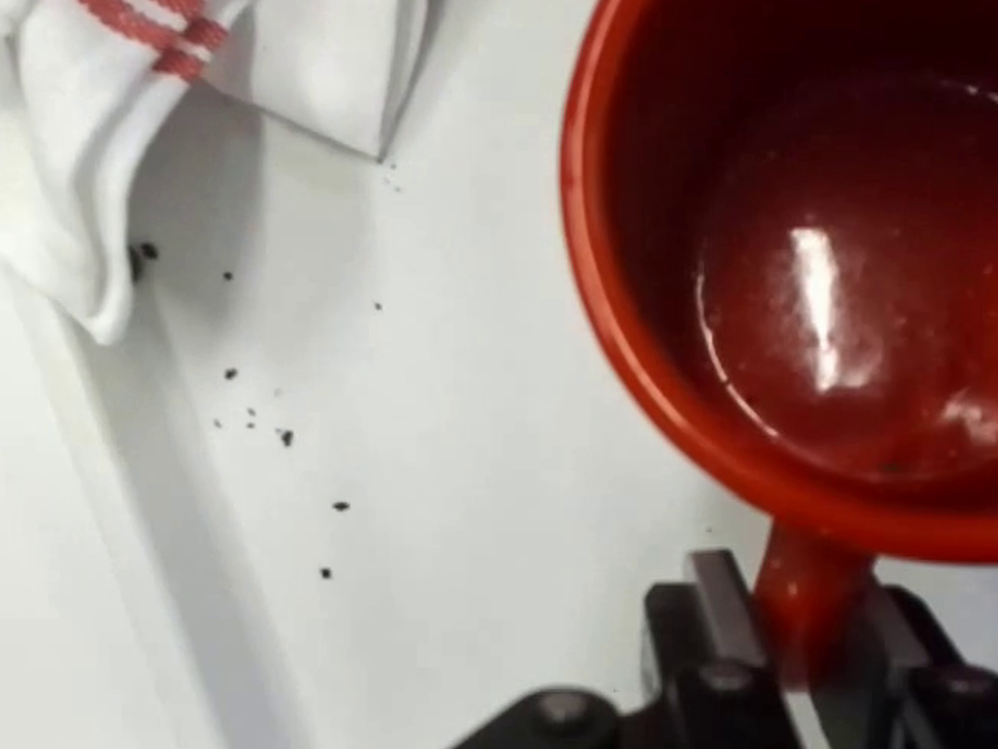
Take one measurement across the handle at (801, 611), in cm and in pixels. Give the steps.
Actual span ≈ 1.3 cm
Endpoints: (754, 596), (846, 625)
Span in the image = √((846 − 754)² + (625 − 596)²) = 96 px
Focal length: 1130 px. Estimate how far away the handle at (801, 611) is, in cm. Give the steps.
Distance from the camera = focal length × actual span / span in the image = 1130 × 1.3 / 96 = 15.3 cm
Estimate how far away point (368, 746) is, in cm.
30.3
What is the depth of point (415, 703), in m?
0.298
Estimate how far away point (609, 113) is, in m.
0.124
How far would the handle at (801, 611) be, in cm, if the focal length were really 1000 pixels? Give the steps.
Distance from the camera = focal length × actual span / span in the image = 1000 × 1.3 / 96 = 13.5 cm
